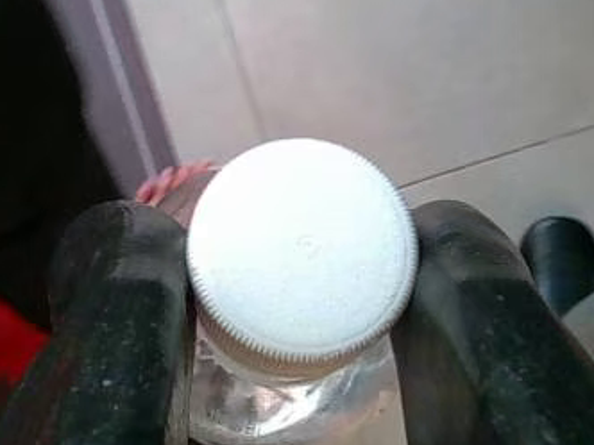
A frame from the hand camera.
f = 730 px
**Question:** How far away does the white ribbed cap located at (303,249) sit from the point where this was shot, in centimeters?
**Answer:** 8.6cm

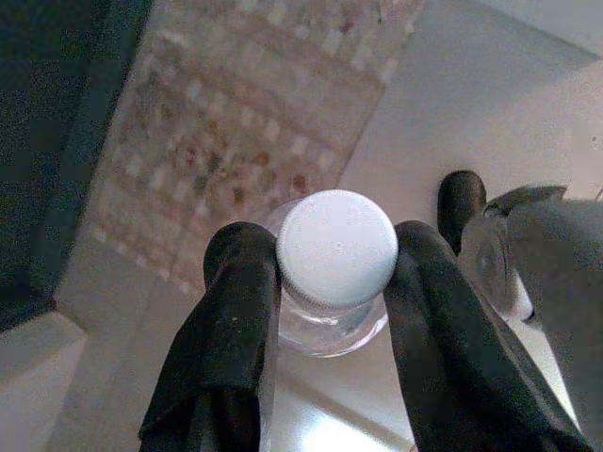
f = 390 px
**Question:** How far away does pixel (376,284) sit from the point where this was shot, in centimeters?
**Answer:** 8.5cm

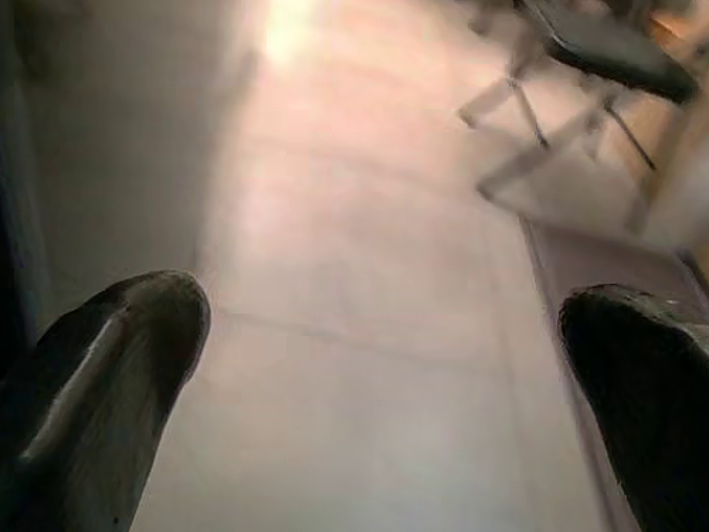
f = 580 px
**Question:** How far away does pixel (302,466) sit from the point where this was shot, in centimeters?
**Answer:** 85.6cm

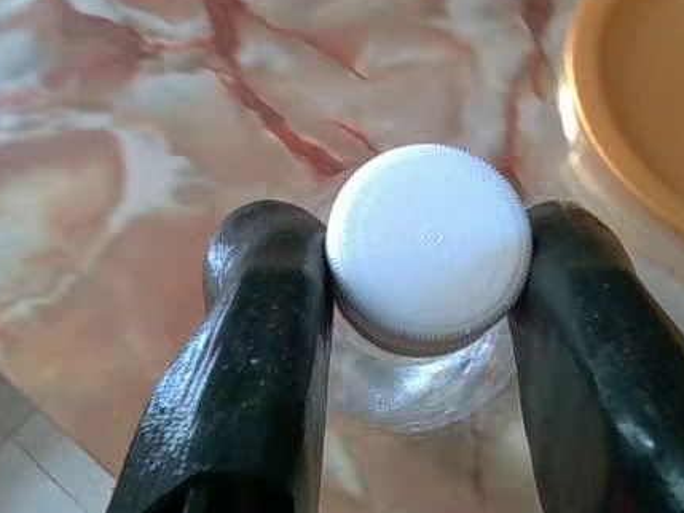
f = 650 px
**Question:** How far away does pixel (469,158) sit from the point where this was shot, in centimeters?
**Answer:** 9.1cm

